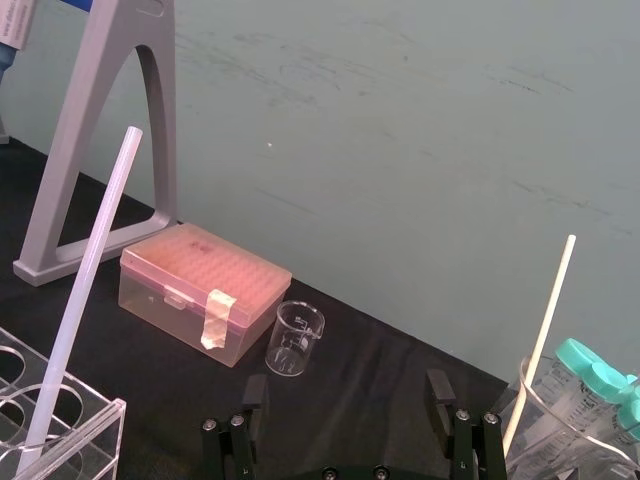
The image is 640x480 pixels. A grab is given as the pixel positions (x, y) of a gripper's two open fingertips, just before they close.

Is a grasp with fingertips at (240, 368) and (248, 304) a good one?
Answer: No

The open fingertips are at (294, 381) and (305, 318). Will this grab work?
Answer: Yes

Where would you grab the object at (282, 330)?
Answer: [[258, 351], [323, 357]]

